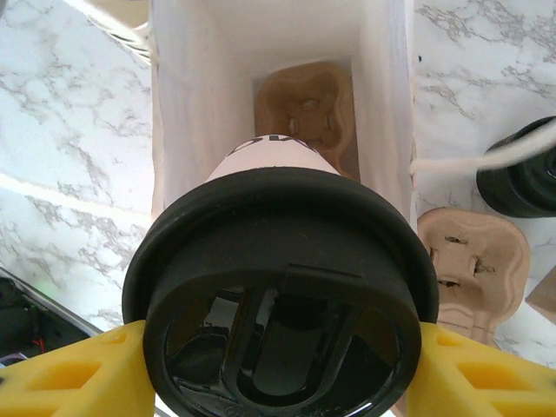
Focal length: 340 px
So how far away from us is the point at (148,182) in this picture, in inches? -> 17.8 inches.
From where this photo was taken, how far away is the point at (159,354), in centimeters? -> Roughly 7.9 centimeters from the viewpoint.
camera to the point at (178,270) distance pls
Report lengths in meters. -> Roughly 0.075 meters.
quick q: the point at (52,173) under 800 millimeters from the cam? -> Yep
